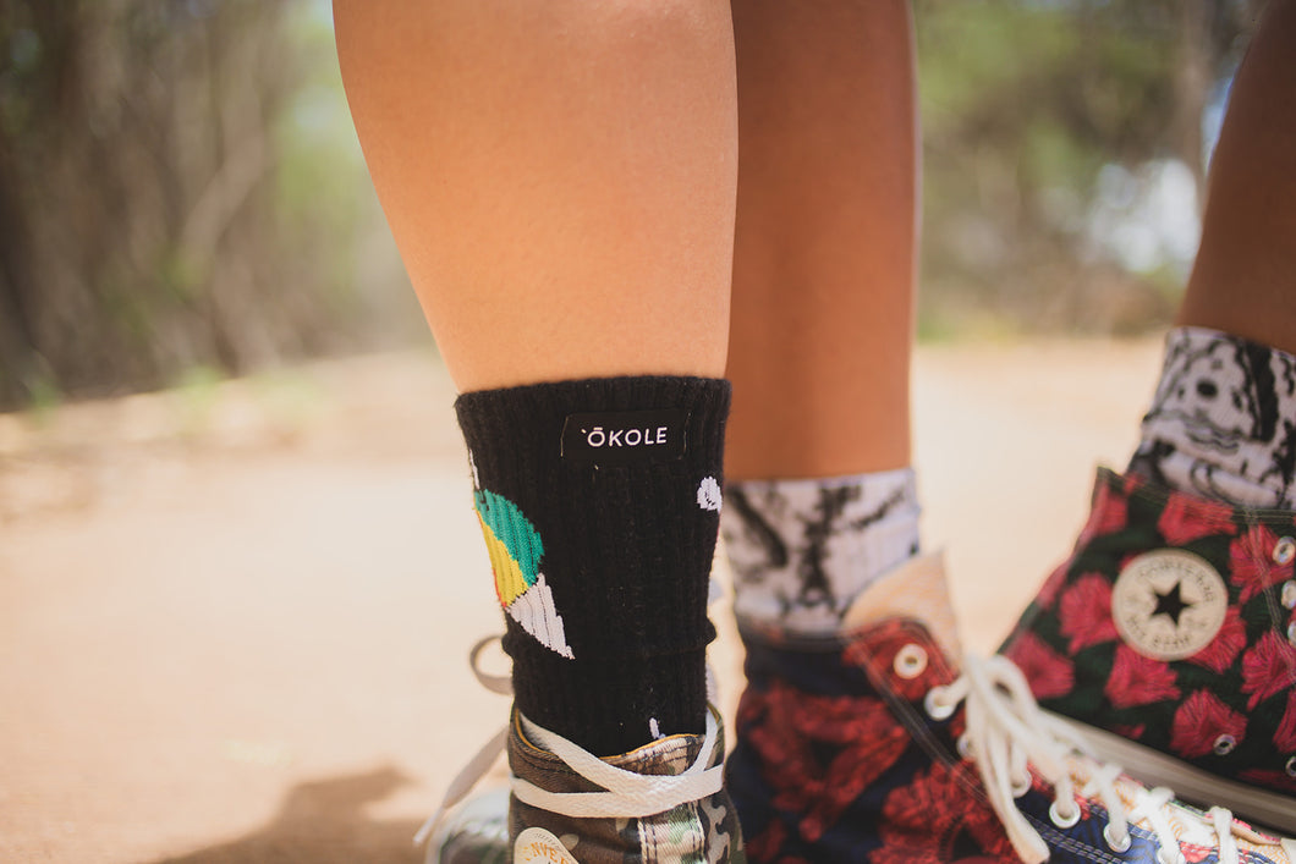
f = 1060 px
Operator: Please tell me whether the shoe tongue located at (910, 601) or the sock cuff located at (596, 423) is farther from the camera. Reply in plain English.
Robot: The shoe tongue is the more distant one.
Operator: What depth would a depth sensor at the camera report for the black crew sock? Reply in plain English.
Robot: About 35.8cm from the camera.
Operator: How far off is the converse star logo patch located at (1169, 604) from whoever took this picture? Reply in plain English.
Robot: 52.2cm, roughly.
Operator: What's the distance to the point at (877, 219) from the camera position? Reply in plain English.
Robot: Looks like 50.5cm.
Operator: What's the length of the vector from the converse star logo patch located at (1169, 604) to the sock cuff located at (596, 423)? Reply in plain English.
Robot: Estimated: 33.7cm.
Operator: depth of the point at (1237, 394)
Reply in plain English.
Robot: I'd estimate 52.6cm.
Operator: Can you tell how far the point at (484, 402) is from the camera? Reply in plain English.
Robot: Approximately 35.6cm.
